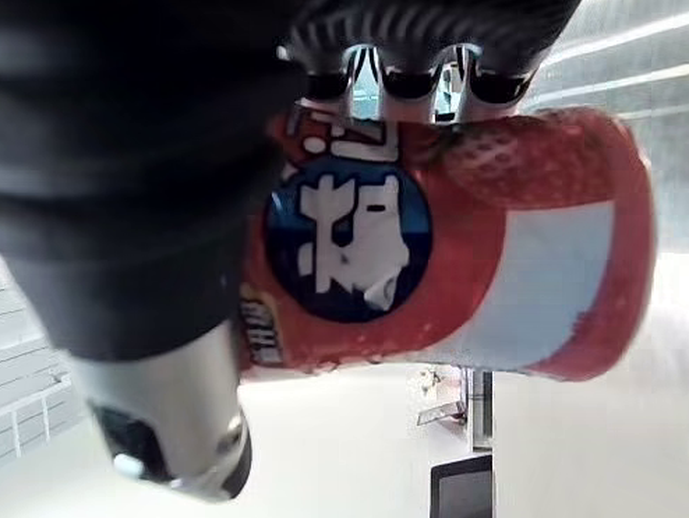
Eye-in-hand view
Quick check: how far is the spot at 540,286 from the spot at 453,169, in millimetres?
30 mm
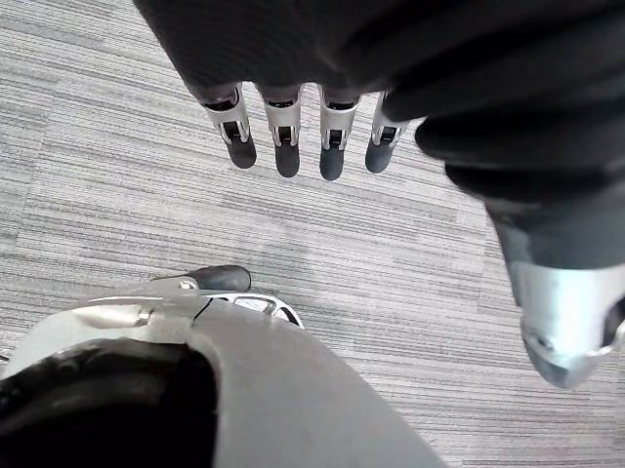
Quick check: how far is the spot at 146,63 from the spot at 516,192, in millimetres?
686 mm
